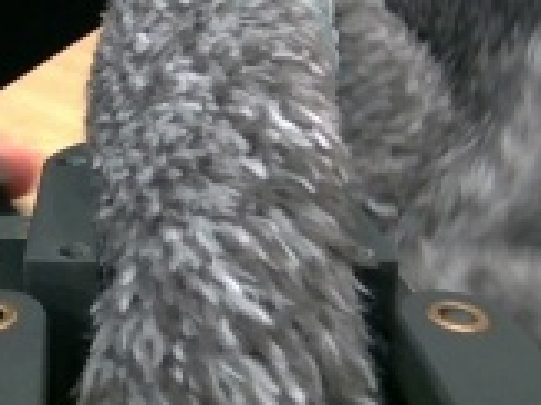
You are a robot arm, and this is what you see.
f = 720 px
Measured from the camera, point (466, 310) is eight centimetres away.
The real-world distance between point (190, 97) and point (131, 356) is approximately three centimetres.
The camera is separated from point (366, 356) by seven centimetres.
